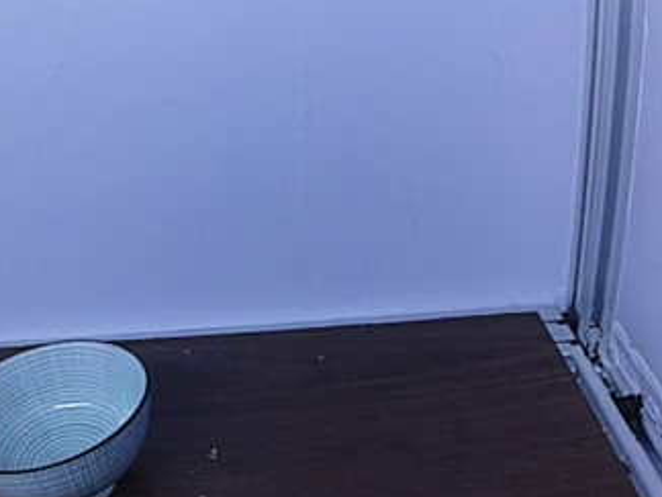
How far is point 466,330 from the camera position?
18.70 inches

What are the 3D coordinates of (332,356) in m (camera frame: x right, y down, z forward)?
(0.000, 0.071, 0.455)

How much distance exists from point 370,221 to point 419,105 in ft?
0.293

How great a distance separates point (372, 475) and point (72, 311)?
0.926 feet

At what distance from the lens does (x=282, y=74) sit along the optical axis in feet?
1.464

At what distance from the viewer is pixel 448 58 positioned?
17.50 inches

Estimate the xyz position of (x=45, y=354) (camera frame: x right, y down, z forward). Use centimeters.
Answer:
(-16.2, 5.7, 36.7)

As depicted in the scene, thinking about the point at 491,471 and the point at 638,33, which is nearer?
the point at 491,471

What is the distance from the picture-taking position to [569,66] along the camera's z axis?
447 mm

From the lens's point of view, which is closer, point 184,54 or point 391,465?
point 391,465

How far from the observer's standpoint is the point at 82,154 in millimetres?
462

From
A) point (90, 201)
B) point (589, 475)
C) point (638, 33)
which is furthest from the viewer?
point (90, 201)

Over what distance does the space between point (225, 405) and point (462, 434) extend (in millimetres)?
143

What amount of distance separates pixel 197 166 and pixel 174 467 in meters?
0.205

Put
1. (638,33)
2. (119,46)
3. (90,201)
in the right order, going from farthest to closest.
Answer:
(90,201)
(119,46)
(638,33)

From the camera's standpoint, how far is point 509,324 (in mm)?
478

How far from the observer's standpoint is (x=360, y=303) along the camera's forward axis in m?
0.515

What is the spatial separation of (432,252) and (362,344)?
0.088 meters

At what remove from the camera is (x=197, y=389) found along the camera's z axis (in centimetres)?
43.0

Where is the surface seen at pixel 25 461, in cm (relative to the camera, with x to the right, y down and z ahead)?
(-16.6, 10.9, 33.5)

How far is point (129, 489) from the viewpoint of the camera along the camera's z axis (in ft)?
1.138

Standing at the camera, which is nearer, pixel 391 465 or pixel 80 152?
pixel 391 465

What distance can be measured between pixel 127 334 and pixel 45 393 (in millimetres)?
142
